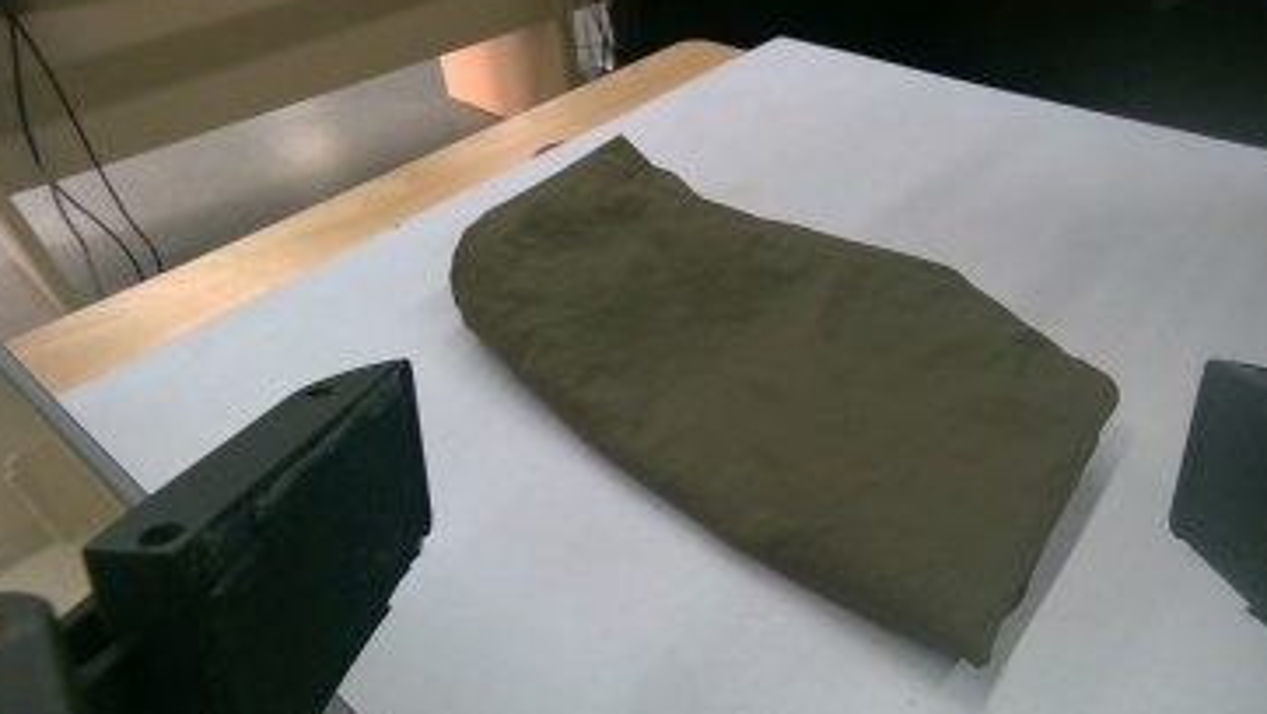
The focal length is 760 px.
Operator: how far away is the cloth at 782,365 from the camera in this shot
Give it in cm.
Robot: 31 centimeters.
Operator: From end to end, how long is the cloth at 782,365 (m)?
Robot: 0.27 meters.
